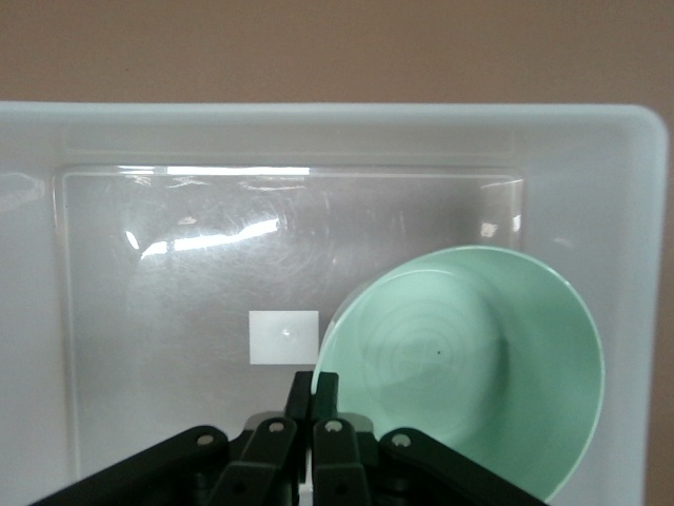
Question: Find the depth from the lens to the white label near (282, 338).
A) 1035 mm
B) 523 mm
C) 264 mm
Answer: C)

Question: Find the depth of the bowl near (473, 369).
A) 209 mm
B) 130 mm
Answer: A)

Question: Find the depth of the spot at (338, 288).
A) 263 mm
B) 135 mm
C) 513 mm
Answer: A)

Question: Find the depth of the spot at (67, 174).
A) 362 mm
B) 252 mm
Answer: B)

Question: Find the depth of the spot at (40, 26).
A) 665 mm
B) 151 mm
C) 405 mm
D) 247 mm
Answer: D)

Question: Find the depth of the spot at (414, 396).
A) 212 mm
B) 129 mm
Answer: A)

